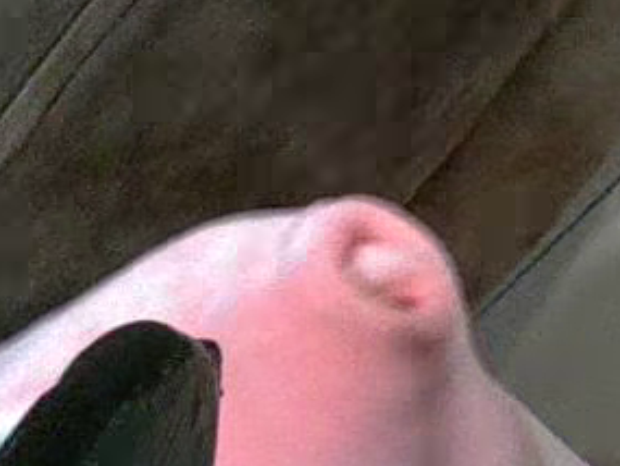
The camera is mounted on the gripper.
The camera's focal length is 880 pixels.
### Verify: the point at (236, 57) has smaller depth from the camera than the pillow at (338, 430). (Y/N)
N

